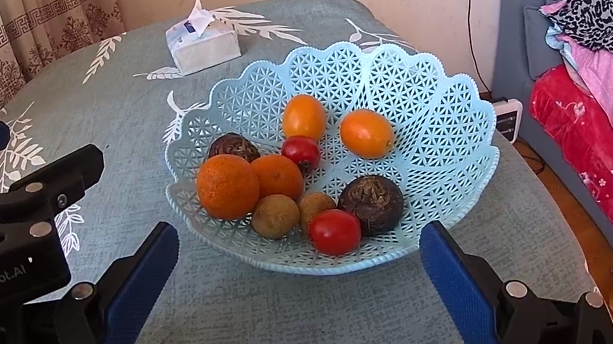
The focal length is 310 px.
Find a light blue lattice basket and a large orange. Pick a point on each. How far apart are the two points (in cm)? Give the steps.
Light blue lattice basket: pixel (442, 162), depth ≈ 19.5 cm
Large orange: pixel (366, 133), depth ≈ 21.6 cm
Difference in the image plane ≈ 5.4 cm
Depth difference = 21.6 − 19.5 = 2.1 cm
Total distance = √(difference in the image plane² + depth difference²) = √(5.4² + 2.1²) = 5.8 cm
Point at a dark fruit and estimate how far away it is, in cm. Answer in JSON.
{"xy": [374, 199], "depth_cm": 17.0}
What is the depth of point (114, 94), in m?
0.398
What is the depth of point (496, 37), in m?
1.277
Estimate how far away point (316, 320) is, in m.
0.144
